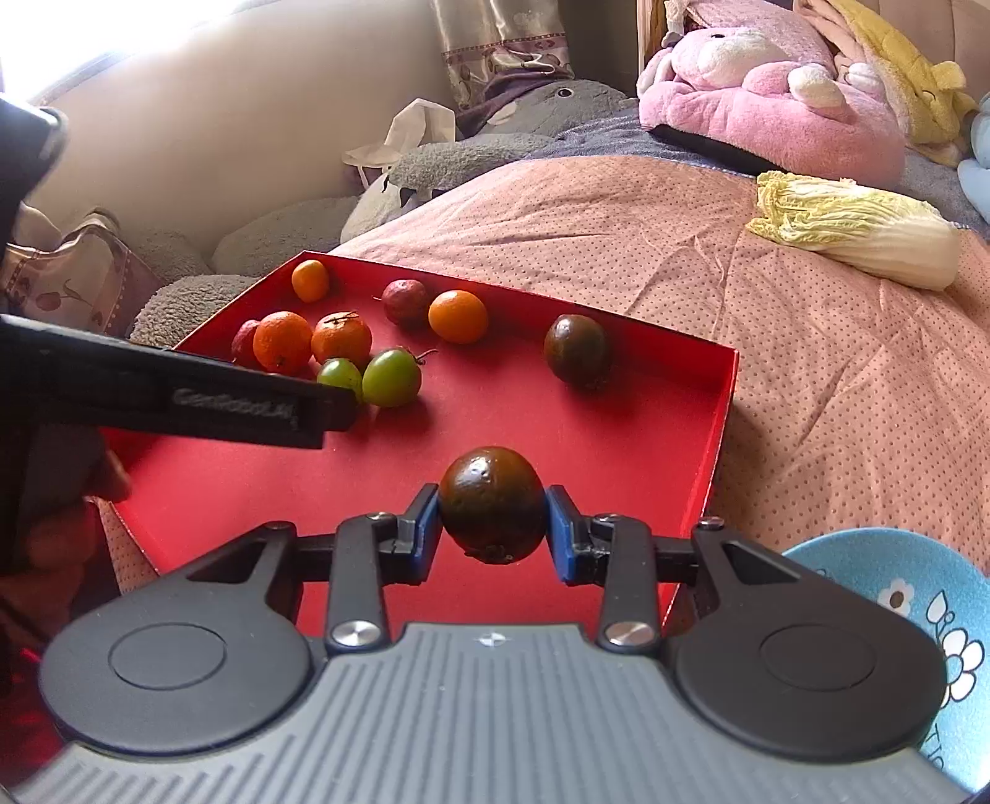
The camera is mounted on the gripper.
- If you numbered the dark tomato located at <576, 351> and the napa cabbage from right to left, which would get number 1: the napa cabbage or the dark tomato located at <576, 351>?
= the napa cabbage
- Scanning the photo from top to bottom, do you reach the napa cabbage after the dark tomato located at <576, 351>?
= no
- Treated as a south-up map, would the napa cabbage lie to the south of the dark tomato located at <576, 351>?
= yes
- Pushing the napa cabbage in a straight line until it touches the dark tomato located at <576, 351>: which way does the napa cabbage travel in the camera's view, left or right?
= left
